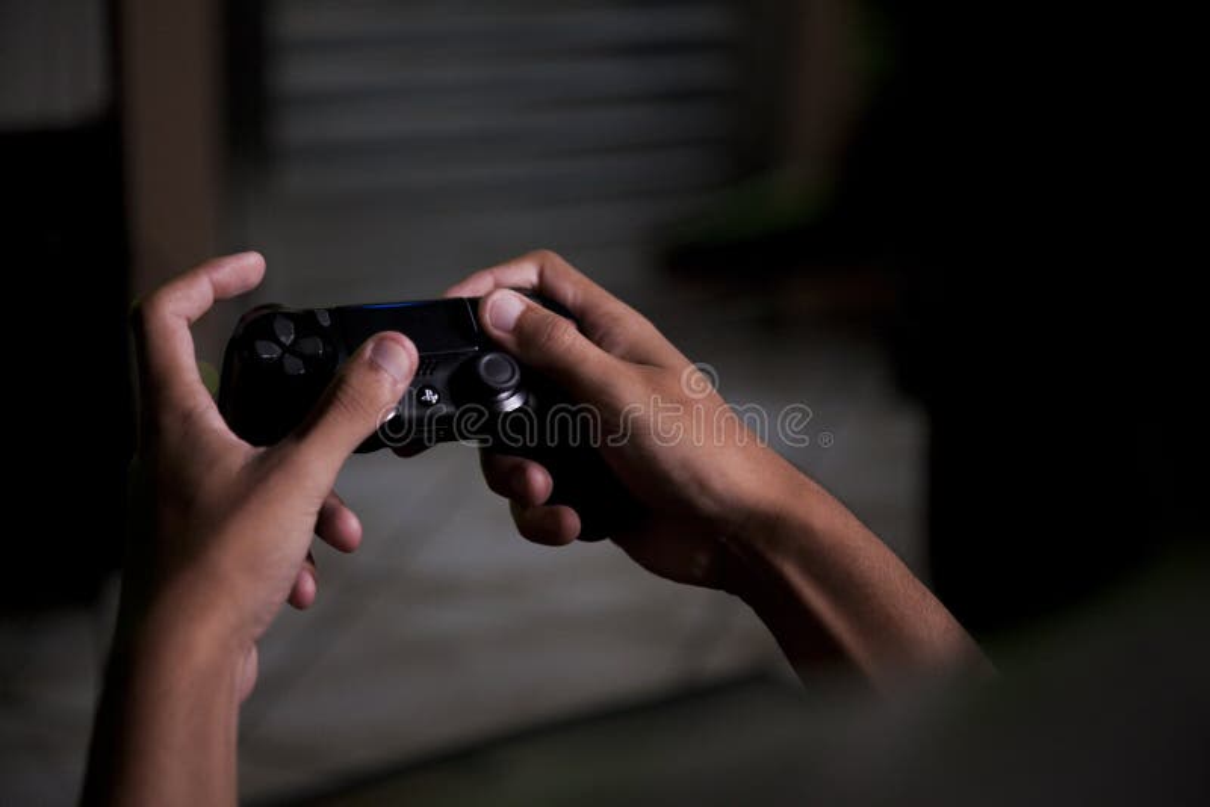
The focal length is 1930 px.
| true distance the black game controller @ x=431, y=401 to pixel x=1000, y=292 (metres) | 0.333 |
| true distance pixel x=221, y=573 to pixel x=971, y=250 (metres) | 0.447 |
| sensor-to-black game controller @ x=431, y=401 distance (metres) | 0.634 |
| lens-to-pixel x=221, y=573 distance (metres) | 0.526 |
| estimated depth of pixel x=1000, y=292 (metres) | 0.866 |
| camera-to-pixel x=971, y=250 distance (metres) | 0.865 |
| depth at pixel x=699, y=404 (metres) | 0.653 |
